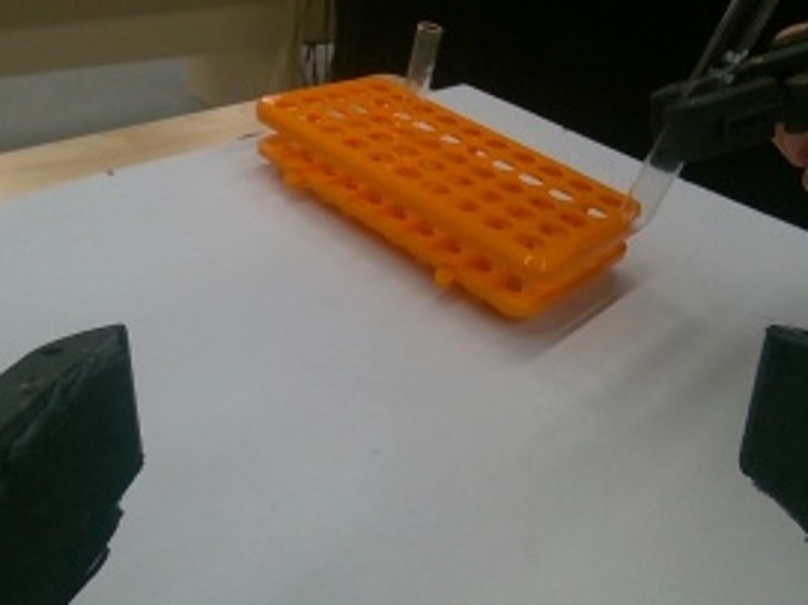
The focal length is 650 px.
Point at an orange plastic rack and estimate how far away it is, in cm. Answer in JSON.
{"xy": [514, 227], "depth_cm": 35.2}
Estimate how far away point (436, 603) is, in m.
0.231
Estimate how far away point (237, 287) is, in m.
0.358
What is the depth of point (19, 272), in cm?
34.1
